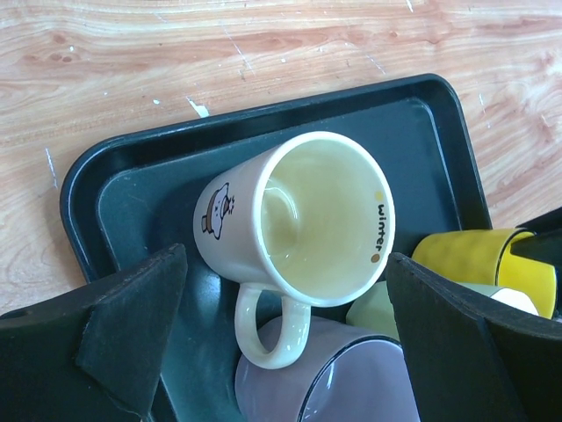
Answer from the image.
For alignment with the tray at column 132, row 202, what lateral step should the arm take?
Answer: left by 0.092m
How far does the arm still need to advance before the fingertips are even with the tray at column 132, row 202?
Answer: 0.051m
